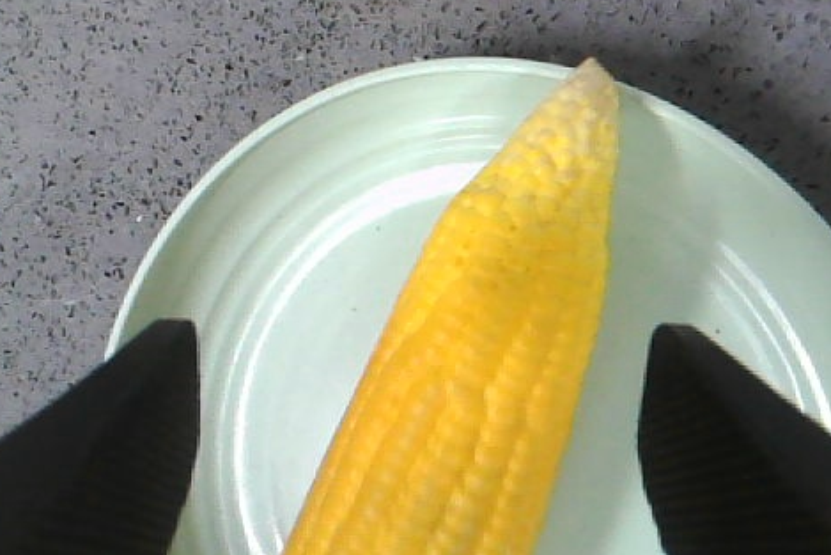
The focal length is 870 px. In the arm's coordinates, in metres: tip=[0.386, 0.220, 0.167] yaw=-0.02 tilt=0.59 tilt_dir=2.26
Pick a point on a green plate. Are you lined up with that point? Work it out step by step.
Green plate: pixel (287, 256)
Going straight down, the gripper lands at: (528, 349)
Offset right in the image ≈ -0.072 m
Offset up in the image ≈ 0.016 m
Image right, in the arm's axes = (cos(yaw), sin(yaw)) = (cos(-0.02), sin(-0.02)) = (1.000, -0.020)
Image up, in the arm's axes = (-sin(yaw), cos(yaw)) = (0.020, 1.000)
Move = offset right × image right + offset up × image up = -0.072 × (1.000, -0.020) + 0.016 × (0.020, 1.000) = (-0.072, 0.017) m
New position = tip + move = (0.386, 0.220) + (-0.072, 0.017) = (0.314, 0.237) m
Distance to move = √((-0.072)² + 0.017²) = 0.074 m
Lined up (within 0.02 m)? 0.074 ≥ 0.02, so no
